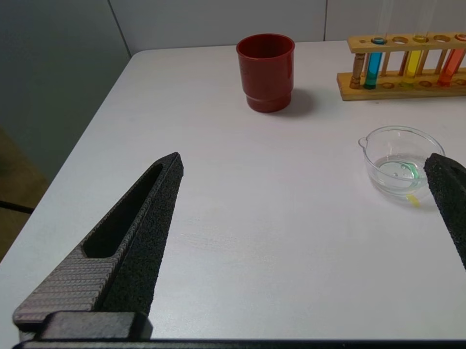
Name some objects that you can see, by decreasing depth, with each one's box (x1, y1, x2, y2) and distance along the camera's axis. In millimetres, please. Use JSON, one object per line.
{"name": "test tube", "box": [364, 0, 393, 89], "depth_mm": 455}
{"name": "test tube", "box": [402, 0, 436, 87], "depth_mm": 439}
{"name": "red plastic cup", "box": [236, 33, 295, 112], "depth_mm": 408}
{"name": "clear glass bowl", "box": [358, 126, 445, 206], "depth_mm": 395}

